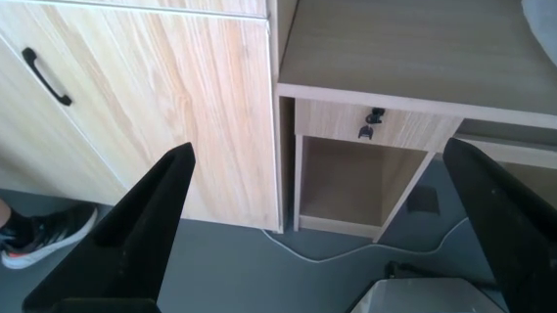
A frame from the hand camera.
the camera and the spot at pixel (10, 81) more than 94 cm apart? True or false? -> False
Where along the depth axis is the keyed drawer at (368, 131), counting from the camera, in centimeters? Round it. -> Around 59 cm.
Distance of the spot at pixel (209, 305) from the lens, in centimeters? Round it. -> 100 cm from the camera.
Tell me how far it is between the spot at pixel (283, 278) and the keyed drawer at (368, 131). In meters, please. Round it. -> Somewhere around 0.66 m.
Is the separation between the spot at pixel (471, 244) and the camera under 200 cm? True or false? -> True
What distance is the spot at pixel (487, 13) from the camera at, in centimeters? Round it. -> Roughly 66 cm.
